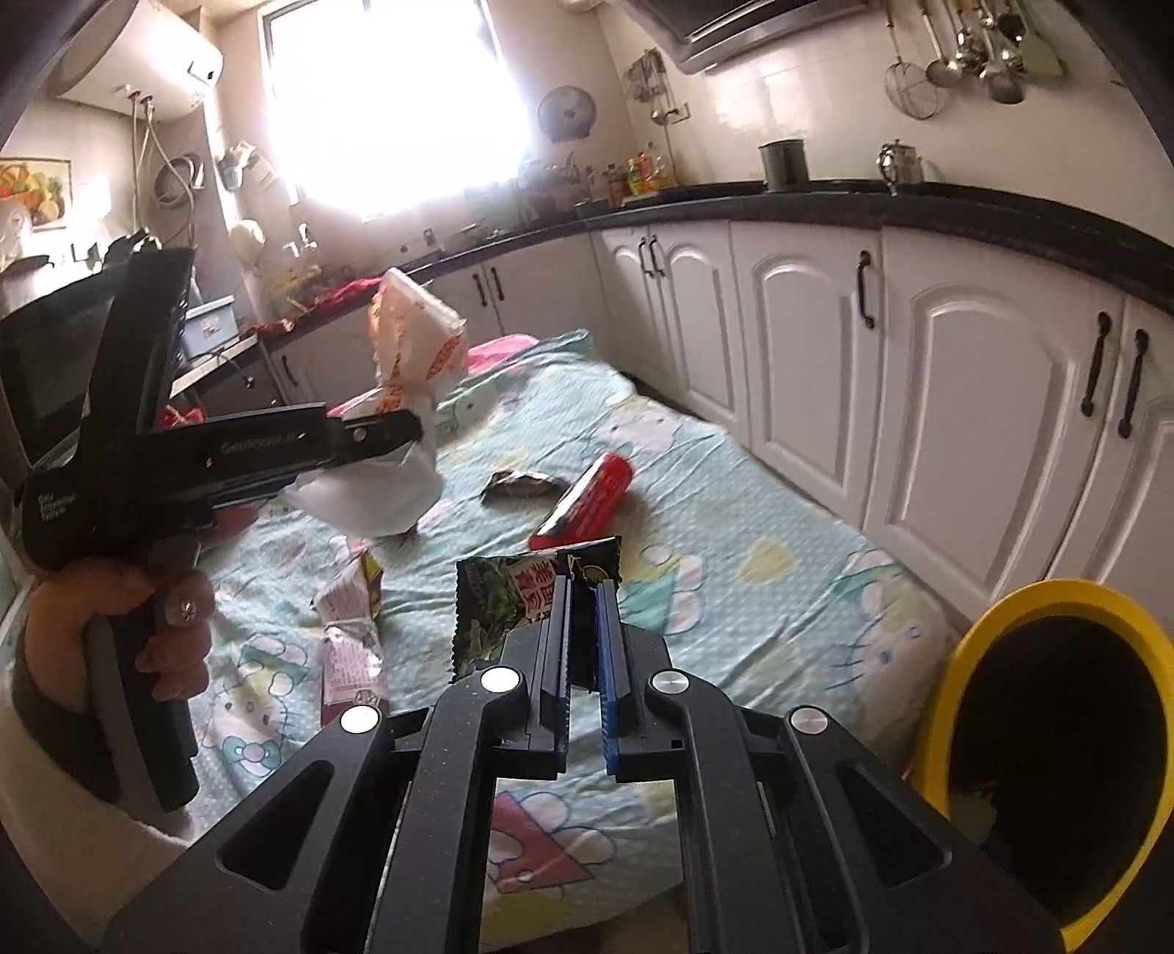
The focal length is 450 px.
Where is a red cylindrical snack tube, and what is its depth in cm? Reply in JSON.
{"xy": [587, 499], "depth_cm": 28.7}
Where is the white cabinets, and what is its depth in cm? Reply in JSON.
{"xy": [954, 411], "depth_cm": 48.8}
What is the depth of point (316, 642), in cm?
25.5
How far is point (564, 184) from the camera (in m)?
1.772
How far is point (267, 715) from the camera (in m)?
0.201
